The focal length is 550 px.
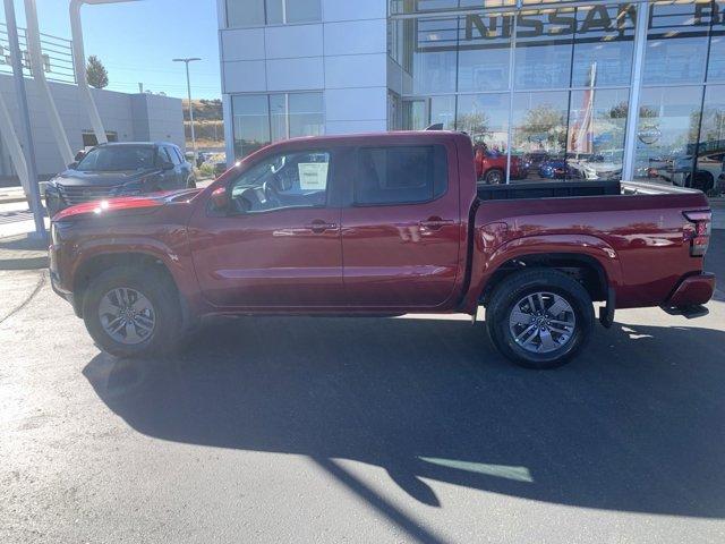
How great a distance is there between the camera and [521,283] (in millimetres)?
4535

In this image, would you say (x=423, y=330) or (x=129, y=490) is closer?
(x=129, y=490)

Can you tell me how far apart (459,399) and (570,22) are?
1533cm

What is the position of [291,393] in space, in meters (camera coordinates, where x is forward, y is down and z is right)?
(4.25, 0.95, -0.55)

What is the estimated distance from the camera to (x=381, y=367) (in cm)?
475

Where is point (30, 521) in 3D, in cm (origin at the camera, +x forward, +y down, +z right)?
(283, 129, -172)

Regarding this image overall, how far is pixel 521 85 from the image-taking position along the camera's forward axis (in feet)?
53.8

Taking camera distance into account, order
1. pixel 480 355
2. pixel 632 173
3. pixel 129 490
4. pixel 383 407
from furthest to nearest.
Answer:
pixel 632 173 → pixel 480 355 → pixel 383 407 → pixel 129 490

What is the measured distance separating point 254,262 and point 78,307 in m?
1.73

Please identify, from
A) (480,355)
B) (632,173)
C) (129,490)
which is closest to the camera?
(129,490)

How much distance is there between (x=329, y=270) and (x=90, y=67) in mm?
77964

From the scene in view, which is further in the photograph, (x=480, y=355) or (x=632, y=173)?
(x=632, y=173)

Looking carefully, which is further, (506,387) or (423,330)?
(423,330)

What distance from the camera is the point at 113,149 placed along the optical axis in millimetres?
12148

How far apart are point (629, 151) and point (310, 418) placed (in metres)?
13.6

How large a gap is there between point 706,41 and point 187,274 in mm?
16864

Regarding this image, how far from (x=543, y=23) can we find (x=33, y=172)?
13.9 m

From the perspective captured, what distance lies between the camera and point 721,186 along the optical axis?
15750 millimetres

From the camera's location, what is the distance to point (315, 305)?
479 centimetres

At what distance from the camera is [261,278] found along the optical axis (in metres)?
4.71

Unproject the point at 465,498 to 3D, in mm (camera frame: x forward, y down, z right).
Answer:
(2973, 1227, 557)

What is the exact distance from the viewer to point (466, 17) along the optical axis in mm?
16266

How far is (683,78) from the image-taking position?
15820 millimetres
